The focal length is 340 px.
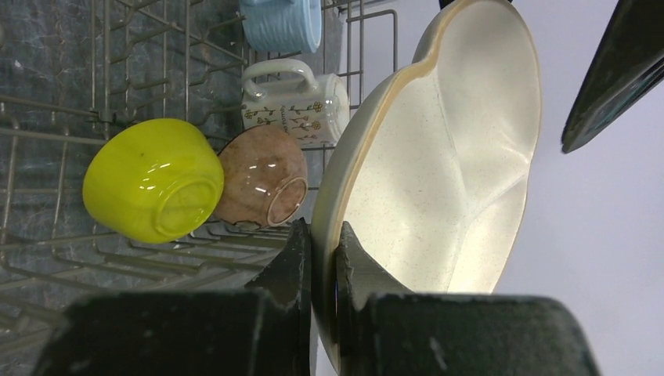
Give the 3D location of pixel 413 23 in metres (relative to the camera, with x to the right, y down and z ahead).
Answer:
(0.183, -0.362, 0.737)

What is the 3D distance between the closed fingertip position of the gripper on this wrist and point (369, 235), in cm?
2.2

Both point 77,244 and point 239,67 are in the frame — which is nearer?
point 77,244

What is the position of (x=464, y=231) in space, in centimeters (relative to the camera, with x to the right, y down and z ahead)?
(8.1, 2.6, 20.4)

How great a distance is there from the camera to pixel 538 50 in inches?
24.40

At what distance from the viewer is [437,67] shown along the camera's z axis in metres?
0.152

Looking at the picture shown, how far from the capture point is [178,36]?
397mm

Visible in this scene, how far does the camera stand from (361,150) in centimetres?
11.3

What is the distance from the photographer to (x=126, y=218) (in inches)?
9.91

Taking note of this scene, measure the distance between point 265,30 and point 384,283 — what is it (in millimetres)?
410

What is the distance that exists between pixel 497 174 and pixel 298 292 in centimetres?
18.6

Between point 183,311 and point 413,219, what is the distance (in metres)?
0.155

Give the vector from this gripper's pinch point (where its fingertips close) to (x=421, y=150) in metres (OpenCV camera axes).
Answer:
(0.046, -0.035, 0.015)

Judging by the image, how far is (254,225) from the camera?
0.373 metres

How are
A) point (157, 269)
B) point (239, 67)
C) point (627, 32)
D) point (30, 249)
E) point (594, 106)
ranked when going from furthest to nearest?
1. point (239, 67)
2. point (157, 269)
3. point (30, 249)
4. point (594, 106)
5. point (627, 32)

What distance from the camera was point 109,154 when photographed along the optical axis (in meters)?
0.246

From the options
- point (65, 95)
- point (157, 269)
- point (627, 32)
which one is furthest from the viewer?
point (157, 269)

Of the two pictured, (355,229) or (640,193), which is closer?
(355,229)

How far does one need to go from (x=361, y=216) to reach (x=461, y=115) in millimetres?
84

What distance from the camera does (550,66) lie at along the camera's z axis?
611mm

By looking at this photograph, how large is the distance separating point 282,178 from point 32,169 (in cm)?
21.0

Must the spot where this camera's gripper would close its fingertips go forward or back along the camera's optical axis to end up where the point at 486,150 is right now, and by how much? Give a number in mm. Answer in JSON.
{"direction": "forward", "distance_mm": 56}

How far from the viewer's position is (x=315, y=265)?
0.306 ft

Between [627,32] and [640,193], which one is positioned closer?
[627,32]

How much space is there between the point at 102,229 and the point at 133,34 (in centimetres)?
20.2

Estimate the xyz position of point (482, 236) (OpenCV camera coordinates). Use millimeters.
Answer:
(100, 31, 222)

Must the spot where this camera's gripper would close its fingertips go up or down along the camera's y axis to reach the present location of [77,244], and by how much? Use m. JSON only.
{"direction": "down", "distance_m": 0.034}
